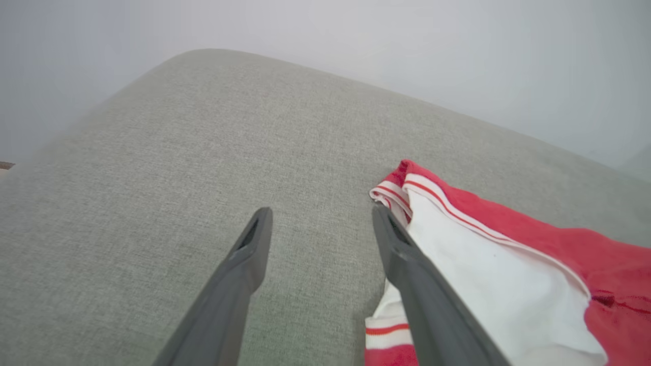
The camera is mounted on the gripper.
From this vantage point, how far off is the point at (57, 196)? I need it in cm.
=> 18.1 centimetres
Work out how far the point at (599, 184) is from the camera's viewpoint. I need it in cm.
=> 32.6 centimetres
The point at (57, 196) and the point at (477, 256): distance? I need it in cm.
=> 31.7 centimetres
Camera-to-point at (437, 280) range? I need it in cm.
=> 6.7 centimetres
